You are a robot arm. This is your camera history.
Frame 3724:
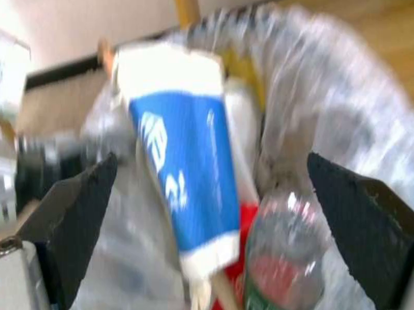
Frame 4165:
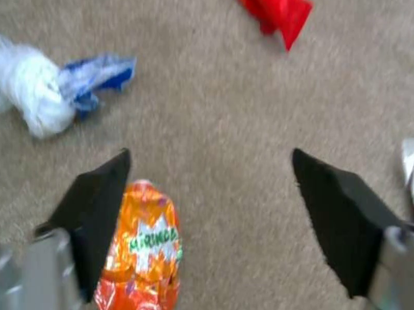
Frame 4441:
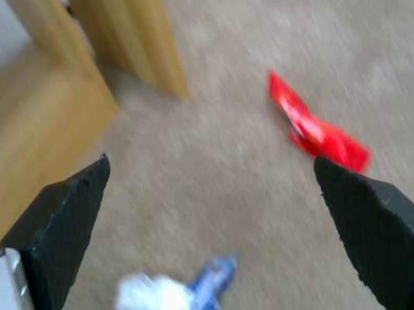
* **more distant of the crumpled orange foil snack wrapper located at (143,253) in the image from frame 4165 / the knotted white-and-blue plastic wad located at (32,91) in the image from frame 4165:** the knotted white-and-blue plastic wad
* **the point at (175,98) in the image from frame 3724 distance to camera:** 0.137 m
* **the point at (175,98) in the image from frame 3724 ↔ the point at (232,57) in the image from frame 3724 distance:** 0.076 m
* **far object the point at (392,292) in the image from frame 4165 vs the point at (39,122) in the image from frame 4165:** the point at (39,122) in the image from frame 4165
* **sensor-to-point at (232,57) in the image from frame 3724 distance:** 0.194 m
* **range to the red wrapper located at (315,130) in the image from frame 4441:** 0.429 m
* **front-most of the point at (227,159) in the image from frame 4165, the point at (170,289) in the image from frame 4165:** the point at (170,289) in the image from frame 4165
